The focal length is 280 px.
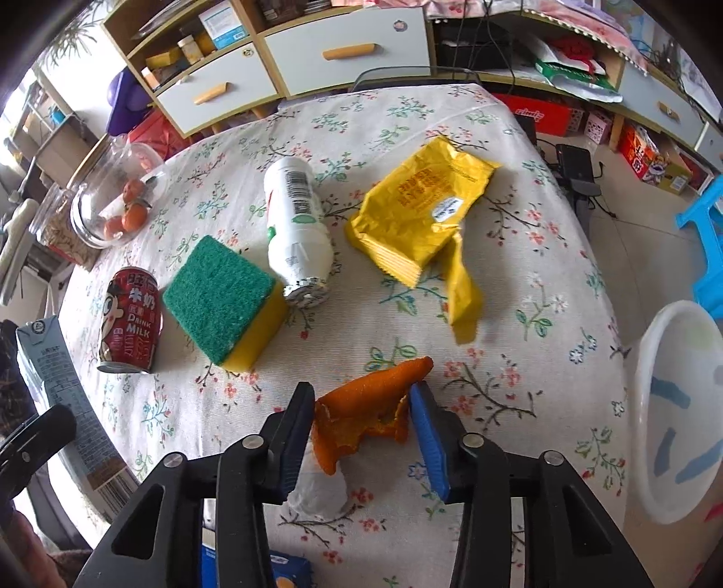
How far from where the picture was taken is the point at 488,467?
63 millimetres

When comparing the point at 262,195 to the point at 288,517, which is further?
the point at 262,195

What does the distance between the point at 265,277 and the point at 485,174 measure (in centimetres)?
15.7

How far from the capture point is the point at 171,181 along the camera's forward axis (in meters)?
0.269

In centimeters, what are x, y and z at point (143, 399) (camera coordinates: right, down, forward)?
(-18.6, 6.8, 17.4)

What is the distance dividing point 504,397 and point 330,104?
0.333 m

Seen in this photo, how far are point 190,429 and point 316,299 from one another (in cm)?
12.9

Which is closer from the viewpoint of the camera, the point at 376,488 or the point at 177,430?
the point at 376,488

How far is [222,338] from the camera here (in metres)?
0.140

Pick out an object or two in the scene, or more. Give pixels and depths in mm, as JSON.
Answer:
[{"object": "tissue wad", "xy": [317, 486], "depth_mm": 119}, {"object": "orange peel", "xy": [368, 410], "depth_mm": 121}, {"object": "bench", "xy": [519, 252], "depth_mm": 150}, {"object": "sponge", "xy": [224, 297], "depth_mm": 149}]

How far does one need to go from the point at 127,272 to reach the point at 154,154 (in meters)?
0.194

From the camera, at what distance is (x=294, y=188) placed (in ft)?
0.529

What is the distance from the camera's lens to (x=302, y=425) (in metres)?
0.092

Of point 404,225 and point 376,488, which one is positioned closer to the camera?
point 376,488

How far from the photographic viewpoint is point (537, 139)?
58.7 cm

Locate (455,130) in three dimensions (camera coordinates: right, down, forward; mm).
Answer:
(83, -169, 199)

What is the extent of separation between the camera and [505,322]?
139 mm

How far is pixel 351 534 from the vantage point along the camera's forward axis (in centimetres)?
11.6
